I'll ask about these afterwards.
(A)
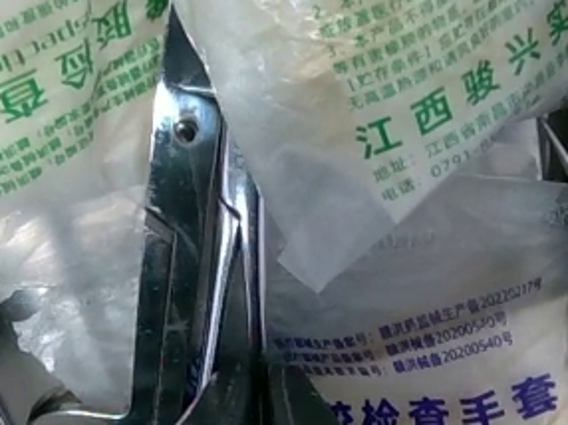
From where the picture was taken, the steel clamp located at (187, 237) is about 0.130 m away.
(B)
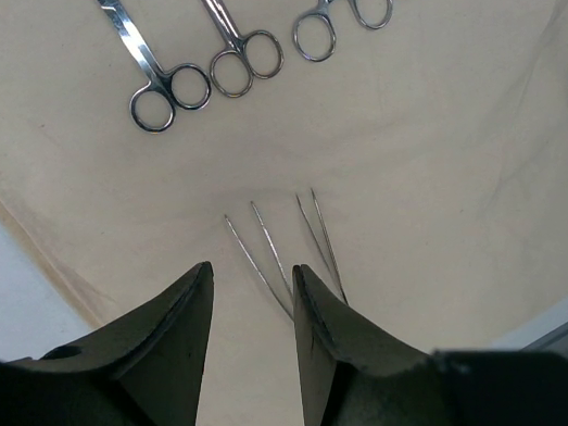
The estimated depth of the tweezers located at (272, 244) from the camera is 0.312 m.
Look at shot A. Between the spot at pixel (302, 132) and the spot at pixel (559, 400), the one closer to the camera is the spot at pixel (302, 132).
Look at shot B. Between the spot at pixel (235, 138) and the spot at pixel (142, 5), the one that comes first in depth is the spot at pixel (142, 5).
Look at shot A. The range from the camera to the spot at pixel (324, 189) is 0.103 m.
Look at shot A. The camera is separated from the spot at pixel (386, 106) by 0.098 m.
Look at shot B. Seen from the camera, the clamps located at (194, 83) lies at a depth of 0.265 m.
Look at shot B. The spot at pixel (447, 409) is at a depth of 0.031 m.
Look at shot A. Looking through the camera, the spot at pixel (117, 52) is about 0.105 m away.
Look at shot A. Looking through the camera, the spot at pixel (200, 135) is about 0.121 m away.
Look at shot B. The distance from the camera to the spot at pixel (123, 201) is 0.274 m.
